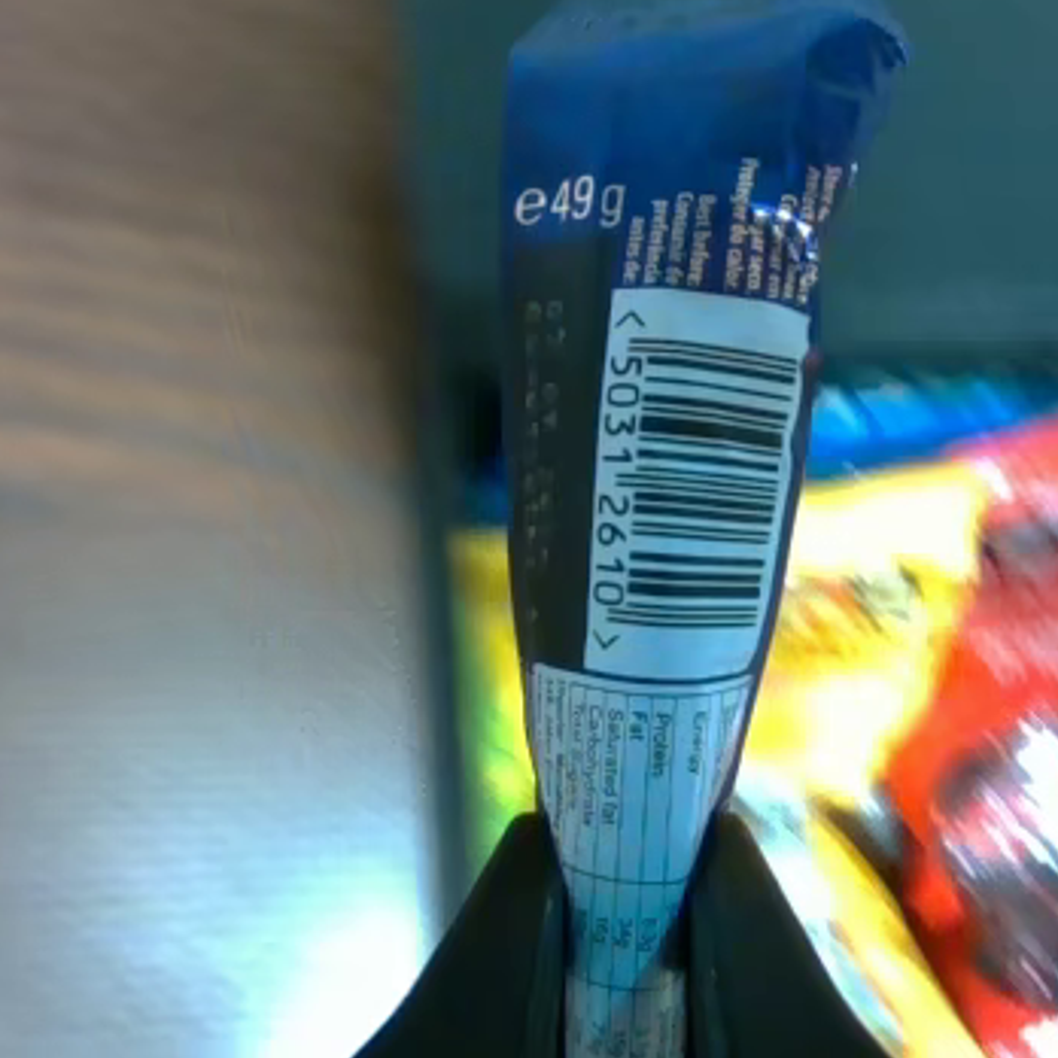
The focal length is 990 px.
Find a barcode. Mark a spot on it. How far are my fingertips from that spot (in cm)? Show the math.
Where the fingertips would meet: pixel (608, 868), depth: about 9.5 cm
Barcode: pixel (703, 351), depth: about 7.7 cm
Ahead = object depth - fingertip depth = 7.7 - 9.5 = -1.8 cm
Right of the fingertips: about 0.8 cm
Down from the fingertips: about -4.7 cm
Total distance = sqrt(ahead^2 + right^2 + down^2) = sqrt((-1.8)^2 + 0.8^2 + (-4.7)^2) = 5.1 cm
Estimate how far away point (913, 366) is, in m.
0.22
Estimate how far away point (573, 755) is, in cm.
7.9
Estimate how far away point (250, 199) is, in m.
0.23
